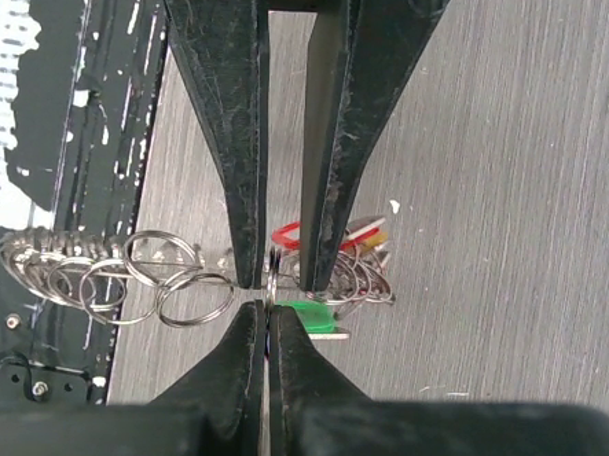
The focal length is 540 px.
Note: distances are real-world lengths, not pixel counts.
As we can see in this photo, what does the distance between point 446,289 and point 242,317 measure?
1.033ft

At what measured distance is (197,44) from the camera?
100 mm

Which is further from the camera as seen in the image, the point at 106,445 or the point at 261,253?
the point at 261,253

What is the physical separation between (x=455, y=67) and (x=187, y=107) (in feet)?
0.678

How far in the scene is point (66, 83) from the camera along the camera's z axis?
1.313 feet

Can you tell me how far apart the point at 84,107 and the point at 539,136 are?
0.348 m

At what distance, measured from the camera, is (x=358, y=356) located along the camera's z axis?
41.3cm

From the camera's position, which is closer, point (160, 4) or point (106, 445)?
point (106, 445)

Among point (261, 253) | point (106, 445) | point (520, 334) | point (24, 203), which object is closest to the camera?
point (106, 445)

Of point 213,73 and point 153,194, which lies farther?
point 153,194

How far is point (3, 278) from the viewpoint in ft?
1.291

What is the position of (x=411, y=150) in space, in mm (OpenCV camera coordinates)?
(81, -59, 420)

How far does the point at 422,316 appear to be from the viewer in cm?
41.7

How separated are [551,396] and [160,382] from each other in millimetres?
304

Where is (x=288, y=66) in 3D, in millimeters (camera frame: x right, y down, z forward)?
(-13, -122, 415)

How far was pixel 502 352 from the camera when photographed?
16.57 inches

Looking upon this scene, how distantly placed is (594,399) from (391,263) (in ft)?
0.634

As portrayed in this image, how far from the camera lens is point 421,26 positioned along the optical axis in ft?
0.336

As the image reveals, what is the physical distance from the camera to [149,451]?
0.106 feet

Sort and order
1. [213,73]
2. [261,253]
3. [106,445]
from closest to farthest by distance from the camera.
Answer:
[106,445]
[213,73]
[261,253]

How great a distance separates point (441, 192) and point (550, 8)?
16.5cm

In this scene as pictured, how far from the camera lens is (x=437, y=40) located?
423 mm

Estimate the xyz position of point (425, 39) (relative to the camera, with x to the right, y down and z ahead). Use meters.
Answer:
(0.023, -0.036, 0.105)
